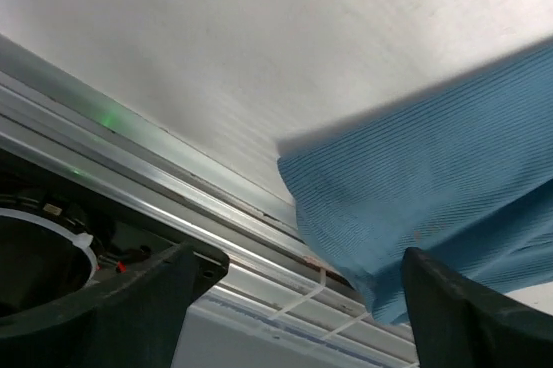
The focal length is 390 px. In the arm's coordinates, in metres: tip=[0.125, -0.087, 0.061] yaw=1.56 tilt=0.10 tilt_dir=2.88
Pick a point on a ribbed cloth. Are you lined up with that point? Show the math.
Ribbed cloth: at (505, 174)
Going straight down, the gripper lands at: (297, 183)
Offset right in the image ≈ 0.094 m
Offset up in the image ≈ 0.003 m
Image right, in the arm's axes = (cos(yaw), sin(yaw)) = (cos(1.56), sin(1.56)) = (0.011, 1.000)
Image up, in the arm's axes = (-sin(yaw), cos(yaw)) = (-1.000, 0.011)
Move = offset right × image right + offset up × image up = 0.094 × (0.011, 1.000) + 0.003 × (-1.000, 0.011) = (-0.002, 0.094) m
Target = tip + move = (0.125, -0.087) + (-0.002, 0.094) = (0.123, 0.007) m
Length of the move = √((-0.002)² + 0.094²) = 0.094 m
Lined up (within 0.02 m)? 0.094 ≥ 0.02, so no
